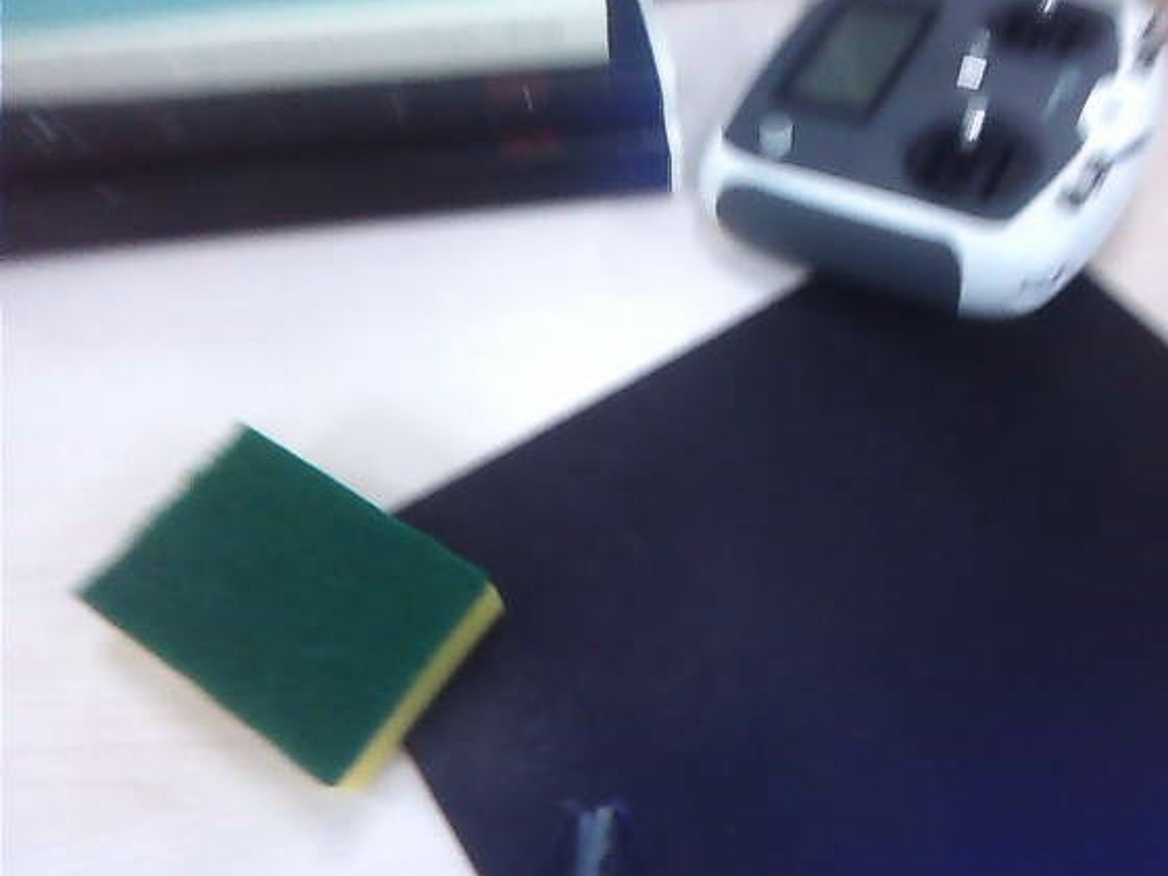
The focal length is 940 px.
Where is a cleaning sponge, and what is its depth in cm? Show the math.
Location: (322, 618)
Edges: (174, 503), (430, 697)
Apparent span = √((430 - 174)² + (697 - 503)²) = 321 px
True span ≈ 10.1 cm
Depth = focal length · true span / apparent span = 940 · 10.1 / 321 = 29.6 cm
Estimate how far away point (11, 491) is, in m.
0.325
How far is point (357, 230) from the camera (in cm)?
39.2
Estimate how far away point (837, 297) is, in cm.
38.0
